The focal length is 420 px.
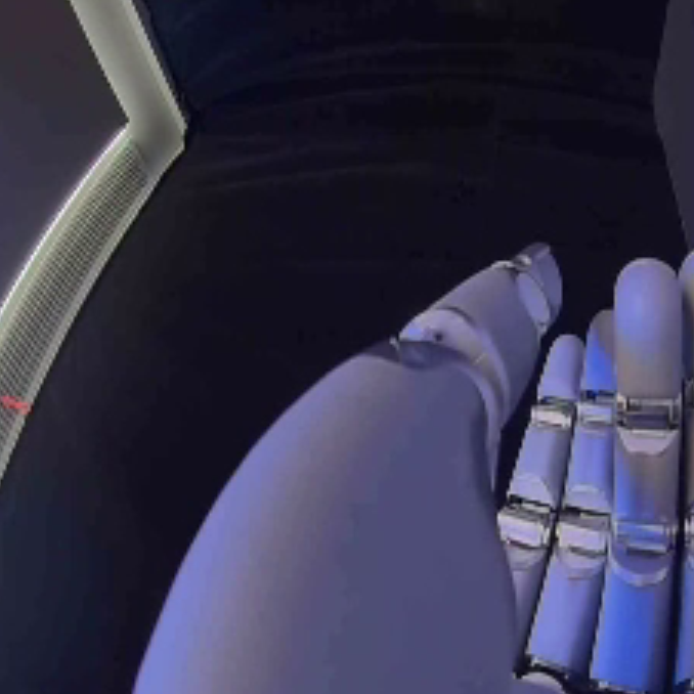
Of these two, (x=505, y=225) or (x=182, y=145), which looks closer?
(x=505, y=225)

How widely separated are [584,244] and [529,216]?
130mm

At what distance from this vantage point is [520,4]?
897mm

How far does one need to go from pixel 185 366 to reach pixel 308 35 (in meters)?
0.89

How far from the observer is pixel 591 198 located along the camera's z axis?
80.2 centimetres

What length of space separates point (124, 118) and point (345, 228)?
3.505 ft

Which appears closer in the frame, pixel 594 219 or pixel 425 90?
pixel 594 219

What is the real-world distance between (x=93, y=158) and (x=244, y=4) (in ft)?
2.17

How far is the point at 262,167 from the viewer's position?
1.23m

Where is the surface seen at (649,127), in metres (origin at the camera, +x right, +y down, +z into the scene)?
(0.704, -0.467, 0.801)

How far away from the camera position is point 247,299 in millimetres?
1008

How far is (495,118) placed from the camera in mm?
972

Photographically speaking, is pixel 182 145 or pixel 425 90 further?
pixel 182 145

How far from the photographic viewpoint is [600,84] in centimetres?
88.4

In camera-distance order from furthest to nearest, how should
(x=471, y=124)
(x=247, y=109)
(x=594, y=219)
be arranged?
1. (x=247, y=109)
2. (x=471, y=124)
3. (x=594, y=219)

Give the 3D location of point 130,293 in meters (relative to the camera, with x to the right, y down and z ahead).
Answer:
(-0.661, -0.144, 1.212)

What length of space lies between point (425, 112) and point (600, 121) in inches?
17.77

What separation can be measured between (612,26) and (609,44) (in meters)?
0.04

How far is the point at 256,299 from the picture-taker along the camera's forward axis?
99.8 cm

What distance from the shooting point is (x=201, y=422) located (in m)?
0.90

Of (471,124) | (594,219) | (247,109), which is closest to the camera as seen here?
(594,219)

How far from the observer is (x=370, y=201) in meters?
1.01

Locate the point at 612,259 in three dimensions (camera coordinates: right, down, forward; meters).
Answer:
(0.524, -0.160, 0.725)
